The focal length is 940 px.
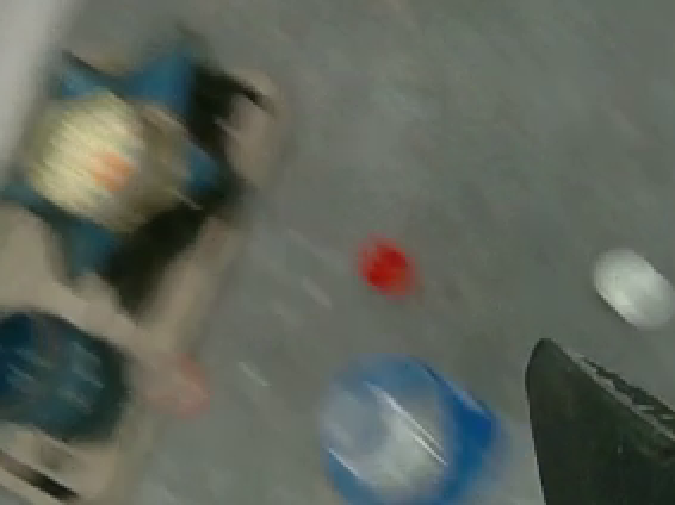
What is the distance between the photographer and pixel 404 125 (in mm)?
637

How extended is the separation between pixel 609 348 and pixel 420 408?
200 millimetres

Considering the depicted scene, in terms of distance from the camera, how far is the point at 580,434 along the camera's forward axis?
128 millimetres

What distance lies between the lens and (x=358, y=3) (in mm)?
694

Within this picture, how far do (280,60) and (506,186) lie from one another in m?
0.22

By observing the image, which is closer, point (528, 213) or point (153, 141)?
point (528, 213)

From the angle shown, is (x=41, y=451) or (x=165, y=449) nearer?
(x=165, y=449)

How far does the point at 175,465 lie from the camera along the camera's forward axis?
61.4 centimetres

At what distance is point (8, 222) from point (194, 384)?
0.25 metres

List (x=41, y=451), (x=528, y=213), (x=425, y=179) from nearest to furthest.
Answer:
(x=528, y=213) < (x=425, y=179) < (x=41, y=451)

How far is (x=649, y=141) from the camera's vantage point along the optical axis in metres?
0.56

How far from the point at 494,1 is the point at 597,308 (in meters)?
0.23

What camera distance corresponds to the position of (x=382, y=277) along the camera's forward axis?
0.59 metres

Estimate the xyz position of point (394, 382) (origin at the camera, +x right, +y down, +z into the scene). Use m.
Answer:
(0.022, 0.051, 0.369)

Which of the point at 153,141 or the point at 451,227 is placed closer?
the point at 451,227

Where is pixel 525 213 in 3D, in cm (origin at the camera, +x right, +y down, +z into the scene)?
(11.3, -2.4, 57.7)

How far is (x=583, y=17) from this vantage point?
0.61 metres

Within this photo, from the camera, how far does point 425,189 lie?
2.009 ft

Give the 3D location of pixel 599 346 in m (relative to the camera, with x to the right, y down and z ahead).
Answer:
(0.144, 0.052, 0.528)

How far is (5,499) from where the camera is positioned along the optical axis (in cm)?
66.4

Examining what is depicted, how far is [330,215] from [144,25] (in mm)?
278

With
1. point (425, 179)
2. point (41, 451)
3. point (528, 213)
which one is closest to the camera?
point (528, 213)

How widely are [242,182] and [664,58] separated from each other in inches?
11.46
